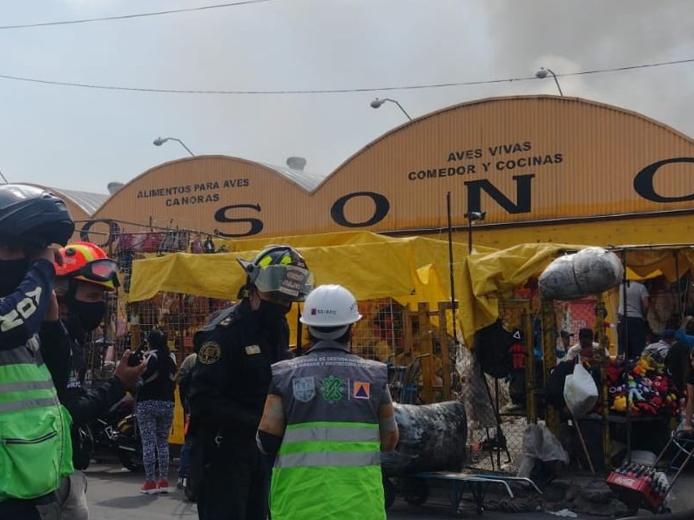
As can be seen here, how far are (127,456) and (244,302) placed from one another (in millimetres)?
8644

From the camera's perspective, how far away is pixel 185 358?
13.2 metres

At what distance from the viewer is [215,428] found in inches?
188

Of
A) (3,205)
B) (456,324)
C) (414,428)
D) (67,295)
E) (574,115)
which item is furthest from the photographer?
(574,115)

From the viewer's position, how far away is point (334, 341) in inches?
170

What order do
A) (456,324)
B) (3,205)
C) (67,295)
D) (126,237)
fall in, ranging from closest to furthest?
(3,205) < (67,295) < (456,324) < (126,237)

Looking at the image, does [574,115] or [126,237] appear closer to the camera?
[126,237]

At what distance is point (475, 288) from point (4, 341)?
8.63m

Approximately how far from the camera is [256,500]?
485 centimetres

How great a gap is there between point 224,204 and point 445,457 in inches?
829

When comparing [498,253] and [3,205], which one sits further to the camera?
[498,253]

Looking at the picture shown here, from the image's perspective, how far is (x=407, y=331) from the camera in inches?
459

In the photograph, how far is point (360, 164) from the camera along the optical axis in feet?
89.6

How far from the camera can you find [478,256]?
37.7 ft

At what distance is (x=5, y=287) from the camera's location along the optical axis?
318cm

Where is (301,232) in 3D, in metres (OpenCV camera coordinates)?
(-1.32, -0.79, 28.56)

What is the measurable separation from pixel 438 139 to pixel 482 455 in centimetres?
1459

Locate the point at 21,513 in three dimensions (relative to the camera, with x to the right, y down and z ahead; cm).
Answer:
(-100, 78, 299)

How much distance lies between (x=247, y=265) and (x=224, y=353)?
0.53 meters

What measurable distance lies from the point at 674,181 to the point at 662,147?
0.86 meters

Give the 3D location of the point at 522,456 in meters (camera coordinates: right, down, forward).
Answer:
(1.95, 2.19, 10.94)

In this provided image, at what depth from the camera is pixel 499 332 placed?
38.4 feet

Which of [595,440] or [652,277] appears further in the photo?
[652,277]
